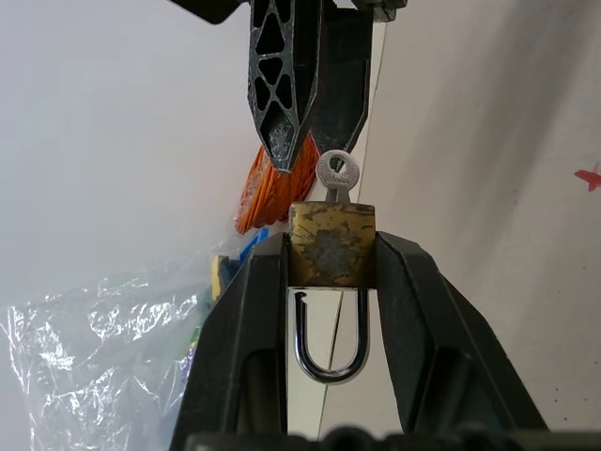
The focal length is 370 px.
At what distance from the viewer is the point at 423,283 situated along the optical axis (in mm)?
71

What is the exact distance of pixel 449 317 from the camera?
0.212 feet

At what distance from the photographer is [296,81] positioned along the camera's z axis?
4.32 inches

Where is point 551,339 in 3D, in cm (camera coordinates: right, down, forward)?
(9.4, 4.2, 13.6)

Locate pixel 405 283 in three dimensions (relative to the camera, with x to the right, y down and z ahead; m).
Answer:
(0.021, 0.011, 0.073)

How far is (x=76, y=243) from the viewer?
59.6cm

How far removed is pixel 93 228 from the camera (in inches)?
24.24

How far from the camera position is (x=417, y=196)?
260 mm

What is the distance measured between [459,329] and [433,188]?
19.6cm

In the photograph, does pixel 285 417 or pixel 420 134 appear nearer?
pixel 285 417

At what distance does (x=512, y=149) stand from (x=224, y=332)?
0.607 feet

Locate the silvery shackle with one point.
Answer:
(331,338)

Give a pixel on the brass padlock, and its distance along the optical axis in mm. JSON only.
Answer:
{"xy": [331, 246], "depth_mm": 95}

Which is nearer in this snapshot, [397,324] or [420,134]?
[397,324]

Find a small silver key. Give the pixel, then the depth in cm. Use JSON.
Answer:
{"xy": [338, 177], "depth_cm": 10.8}

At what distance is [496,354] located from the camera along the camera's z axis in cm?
6.1

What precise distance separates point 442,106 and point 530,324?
0.586 feet

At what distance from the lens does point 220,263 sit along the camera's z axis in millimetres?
555

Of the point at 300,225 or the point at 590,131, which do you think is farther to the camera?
the point at 590,131
